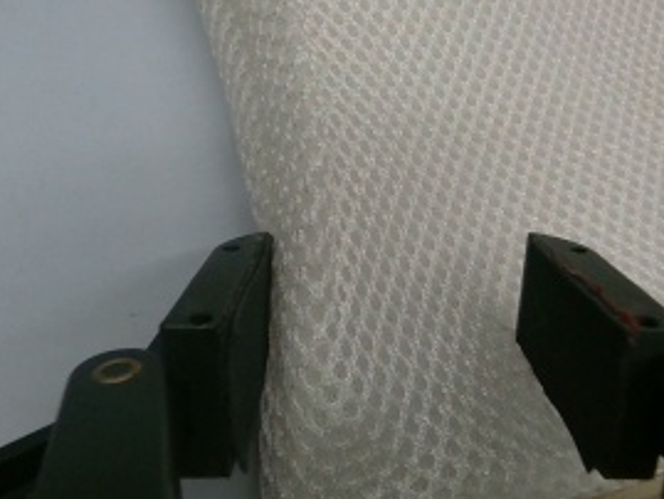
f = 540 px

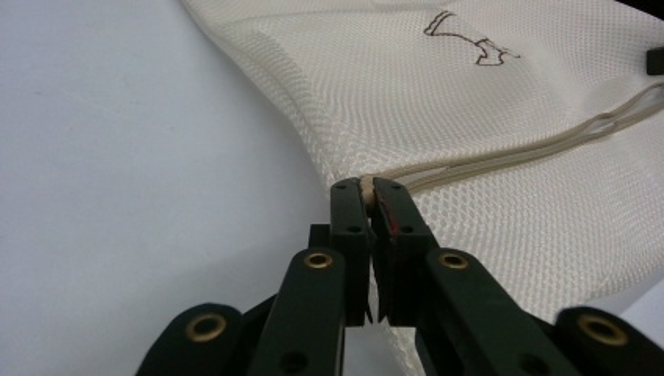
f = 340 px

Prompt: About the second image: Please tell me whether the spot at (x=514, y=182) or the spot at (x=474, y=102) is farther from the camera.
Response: That would be the spot at (x=474, y=102).

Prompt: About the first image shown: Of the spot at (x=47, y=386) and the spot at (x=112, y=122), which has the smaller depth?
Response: The spot at (x=47, y=386) is closer.

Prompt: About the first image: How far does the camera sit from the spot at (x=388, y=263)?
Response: Estimated at 4.0 inches.

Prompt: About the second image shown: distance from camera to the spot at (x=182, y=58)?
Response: It's roughly 9.7 inches from the lens.

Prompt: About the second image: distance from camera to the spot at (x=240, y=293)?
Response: I'd say 6.1 inches.

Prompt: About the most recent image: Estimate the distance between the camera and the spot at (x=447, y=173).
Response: That's 7.7 inches.

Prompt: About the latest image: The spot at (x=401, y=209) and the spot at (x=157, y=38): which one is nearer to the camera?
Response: It's the spot at (x=401, y=209).

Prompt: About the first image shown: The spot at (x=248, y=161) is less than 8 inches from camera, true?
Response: yes

